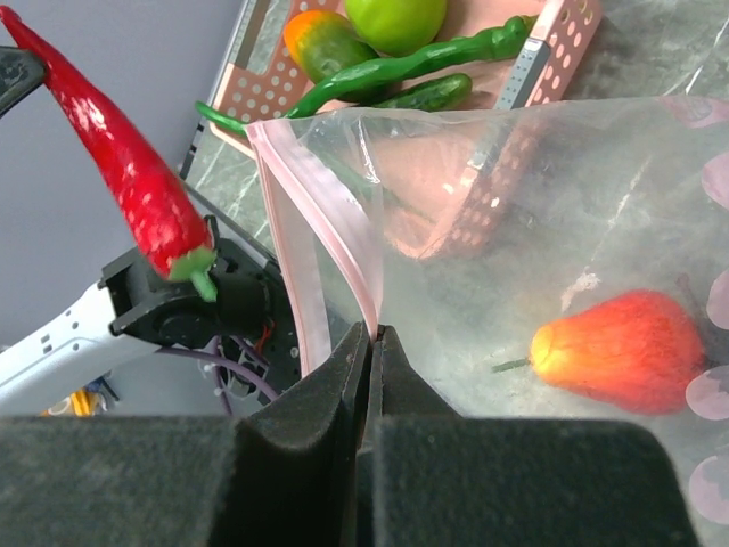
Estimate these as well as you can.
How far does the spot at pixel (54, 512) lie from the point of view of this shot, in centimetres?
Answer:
3.1
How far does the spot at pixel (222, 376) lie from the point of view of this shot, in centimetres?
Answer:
55.9
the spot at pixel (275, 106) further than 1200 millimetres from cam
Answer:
no
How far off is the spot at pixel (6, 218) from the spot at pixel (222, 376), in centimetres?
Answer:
33.0
